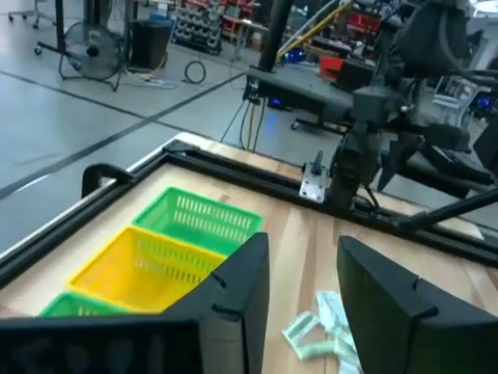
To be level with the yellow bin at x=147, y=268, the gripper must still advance 26.7cm.
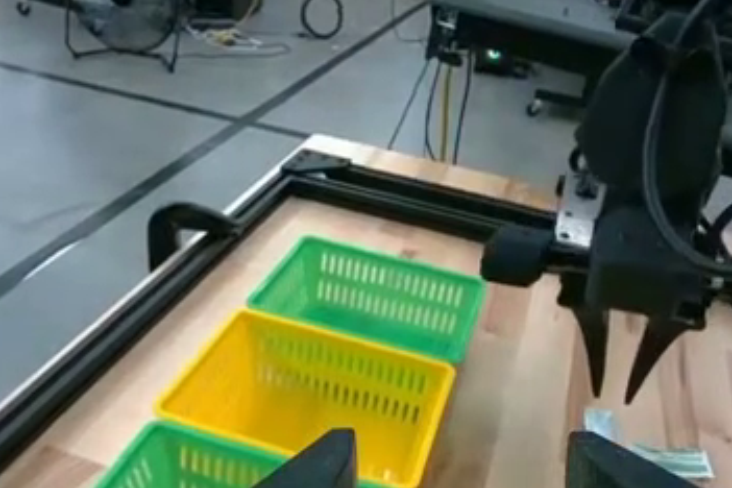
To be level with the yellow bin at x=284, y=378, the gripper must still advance 34.4cm.
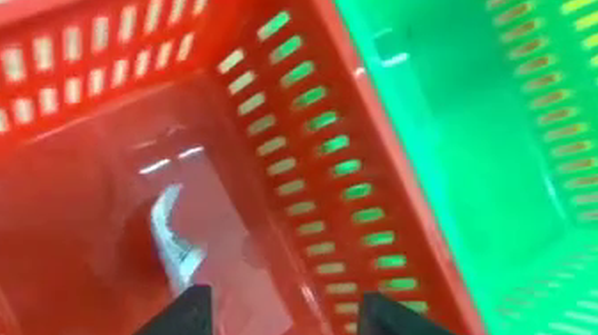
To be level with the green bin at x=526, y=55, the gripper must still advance 12.7cm.
